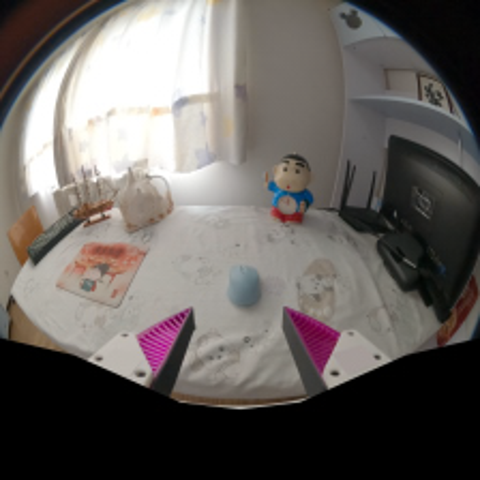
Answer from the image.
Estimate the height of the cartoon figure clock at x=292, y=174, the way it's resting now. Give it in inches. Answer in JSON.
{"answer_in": 8}
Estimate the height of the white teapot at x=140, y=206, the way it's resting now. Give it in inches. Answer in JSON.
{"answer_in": 5}
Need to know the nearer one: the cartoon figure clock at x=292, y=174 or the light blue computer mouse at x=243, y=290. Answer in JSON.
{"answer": "light blue computer mouse"}
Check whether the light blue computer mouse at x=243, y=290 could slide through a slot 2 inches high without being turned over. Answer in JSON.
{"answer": true}
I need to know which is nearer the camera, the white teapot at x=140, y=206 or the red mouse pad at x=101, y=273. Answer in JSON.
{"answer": "red mouse pad"}
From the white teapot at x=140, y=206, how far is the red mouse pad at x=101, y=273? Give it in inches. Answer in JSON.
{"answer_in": 9}
